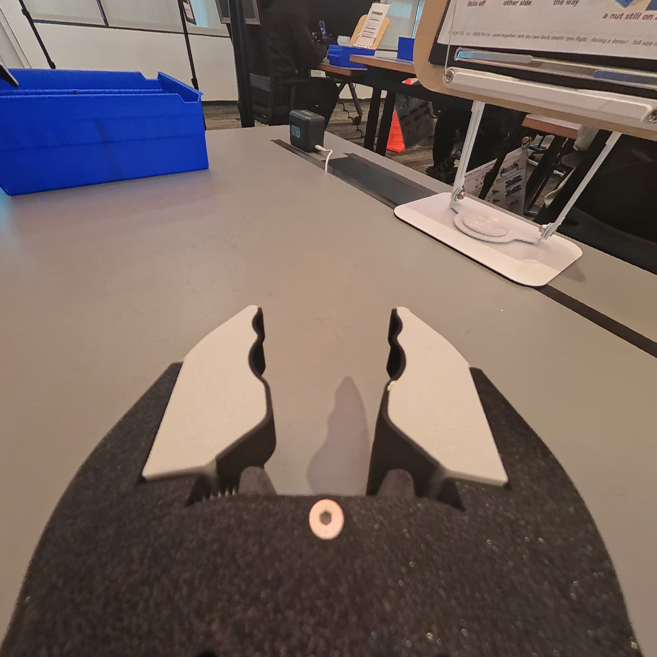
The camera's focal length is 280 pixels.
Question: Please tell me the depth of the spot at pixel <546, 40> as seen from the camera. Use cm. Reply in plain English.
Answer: Measured from the camera, the spot at pixel <546, 40> is 25.0 centimeters away.

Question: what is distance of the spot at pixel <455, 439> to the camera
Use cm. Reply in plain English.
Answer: In this image, the depth of the spot at pixel <455, 439> is roughly 6.8 centimeters.

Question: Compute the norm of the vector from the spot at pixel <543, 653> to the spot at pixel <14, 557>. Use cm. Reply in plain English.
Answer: The spot at pixel <543, 653> and the spot at pixel <14, 557> are 20.9 centimeters apart.

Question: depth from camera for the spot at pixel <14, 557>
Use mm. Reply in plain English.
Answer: The z-distance from the camera to the spot at pixel <14, 557> is 130 millimeters.

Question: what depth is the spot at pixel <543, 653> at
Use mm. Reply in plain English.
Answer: From where the picture was taken, the spot at pixel <543, 653> is about 36 millimeters away.

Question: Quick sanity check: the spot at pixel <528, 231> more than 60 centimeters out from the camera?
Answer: nope

